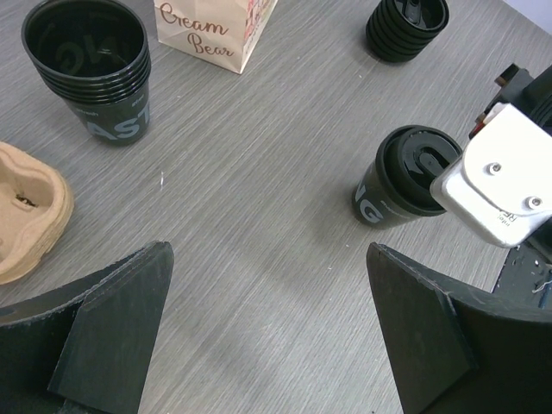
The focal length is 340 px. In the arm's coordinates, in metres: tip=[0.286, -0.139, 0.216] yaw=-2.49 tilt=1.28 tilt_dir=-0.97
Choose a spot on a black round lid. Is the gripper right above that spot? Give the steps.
Black round lid: at (423, 153)
Going straight down, the gripper lands at: (235, 305)
Offset right in the image: about 0.156 m
Offset up in the image: about 0.124 m
Image right, in the arm's axes = (cos(yaw), sin(yaw)) = (cos(-2.49), sin(-2.49)) = (-0.795, -0.606)
Image up, in the arm's axes = (-sin(yaw), cos(yaw)) = (0.606, -0.795)
Move = offset right * image right + offset up * image up = 0.156 * (-0.795, -0.606) + 0.124 * (0.606, -0.795) = (-0.049, -0.193) m
Goal = tip + move = (0.286, -0.139) + (-0.049, -0.193) = (0.237, -0.332) m
Distance to move = sqrt((-0.049)^2 + (-0.193)^2) = 0.199 m
Lined up (within 0.02 m)? 0.199 >= 0.02, so no
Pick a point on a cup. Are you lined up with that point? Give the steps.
Cup: at (84, 45)
Going straight down, the gripper lands at: (235, 305)
Offset right in the image: about -0.154 m
Offset up in the image: about 0.215 m
Image right, in the arm's axes = (cos(yaw), sin(yaw)) = (cos(-2.49), sin(-2.49)) = (-0.795, -0.606)
Image up, in the arm's axes = (-sin(yaw), cos(yaw)) = (0.606, -0.795)
Move = offset right * image right + offset up * image up = -0.154 * (-0.795, -0.606) + 0.215 * (0.606, -0.795) = (0.253, -0.078) m
Goal = tip + move = (0.286, -0.139) + (0.253, -0.078) = (0.539, -0.217) m
Distance to move = sqrt(0.253^2 + (-0.078)^2) = 0.265 m
Lined up (within 0.02 m)? 0.265 >= 0.02, so no
